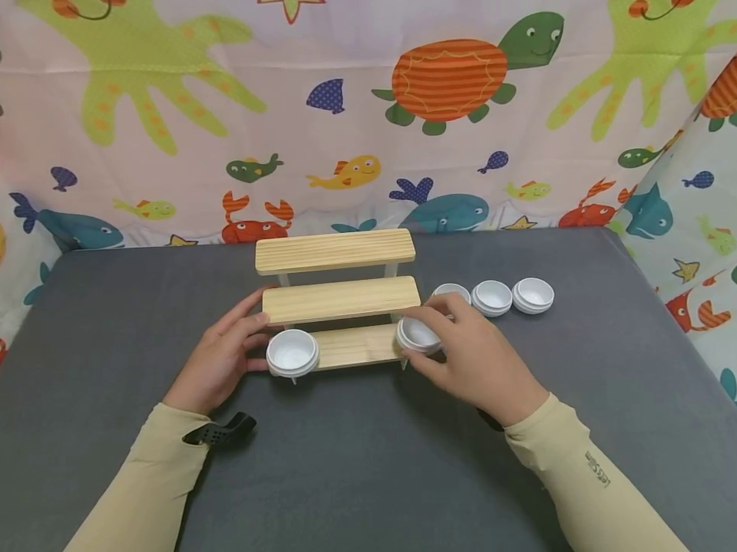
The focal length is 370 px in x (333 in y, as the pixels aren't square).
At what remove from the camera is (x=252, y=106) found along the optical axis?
476 mm

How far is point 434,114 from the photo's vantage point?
504mm

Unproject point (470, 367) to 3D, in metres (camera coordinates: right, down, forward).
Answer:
(0.100, 0.100, 0.363)

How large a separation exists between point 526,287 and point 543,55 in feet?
1.117

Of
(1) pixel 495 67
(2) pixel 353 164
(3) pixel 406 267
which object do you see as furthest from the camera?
(3) pixel 406 267

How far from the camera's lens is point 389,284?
0.495 m

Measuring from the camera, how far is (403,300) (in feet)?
1.552

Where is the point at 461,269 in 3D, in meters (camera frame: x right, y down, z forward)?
(0.163, -0.013, 0.649)

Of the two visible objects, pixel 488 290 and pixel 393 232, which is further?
pixel 488 290

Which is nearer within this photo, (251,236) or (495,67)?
(495,67)

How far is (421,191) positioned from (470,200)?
9.4 centimetres

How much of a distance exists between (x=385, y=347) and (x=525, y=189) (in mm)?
396

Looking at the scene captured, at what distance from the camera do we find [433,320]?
0.399 metres

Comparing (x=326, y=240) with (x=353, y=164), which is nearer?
(x=326, y=240)

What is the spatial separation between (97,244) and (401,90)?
0.585 metres

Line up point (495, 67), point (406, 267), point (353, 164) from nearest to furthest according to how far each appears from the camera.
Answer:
1. point (495, 67)
2. point (353, 164)
3. point (406, 267)

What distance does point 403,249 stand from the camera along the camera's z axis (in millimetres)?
478

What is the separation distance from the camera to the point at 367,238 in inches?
19.15

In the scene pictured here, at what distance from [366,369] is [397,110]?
1.298 feet

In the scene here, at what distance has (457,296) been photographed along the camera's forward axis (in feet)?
1.353

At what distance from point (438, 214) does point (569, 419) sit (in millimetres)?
433

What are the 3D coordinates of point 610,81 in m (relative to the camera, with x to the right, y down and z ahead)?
(0.321, -0.288, 0.482)

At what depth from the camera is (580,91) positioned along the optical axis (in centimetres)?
49.2
